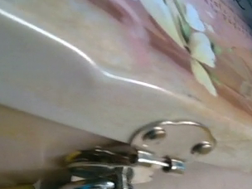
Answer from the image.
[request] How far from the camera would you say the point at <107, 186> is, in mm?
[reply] 79
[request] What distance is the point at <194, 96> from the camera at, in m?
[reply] 0.061
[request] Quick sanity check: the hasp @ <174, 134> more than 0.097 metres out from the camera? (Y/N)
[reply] N
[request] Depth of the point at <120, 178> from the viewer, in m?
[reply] 0.080
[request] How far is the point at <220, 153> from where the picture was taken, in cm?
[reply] 7.8
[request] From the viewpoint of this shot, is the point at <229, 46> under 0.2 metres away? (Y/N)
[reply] Y
